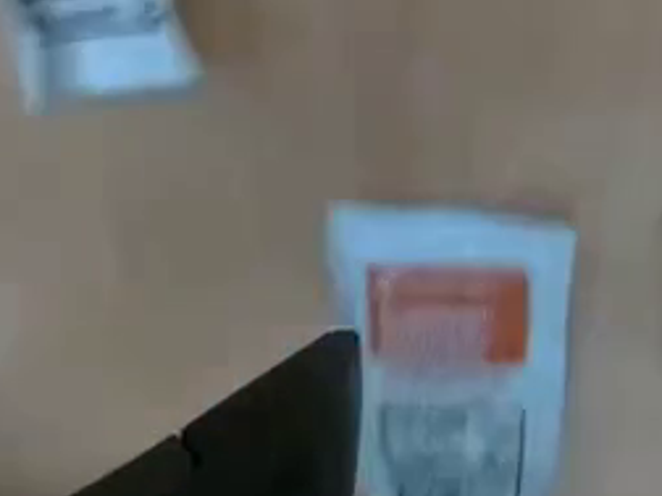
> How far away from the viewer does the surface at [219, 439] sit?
3.0 inches
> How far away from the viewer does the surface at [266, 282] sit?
4.5 inches
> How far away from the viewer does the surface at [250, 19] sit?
3.8 inches
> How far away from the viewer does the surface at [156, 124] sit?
4.2 inches
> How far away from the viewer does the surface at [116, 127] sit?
4.3 inches
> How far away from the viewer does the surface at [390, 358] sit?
4.6 inches
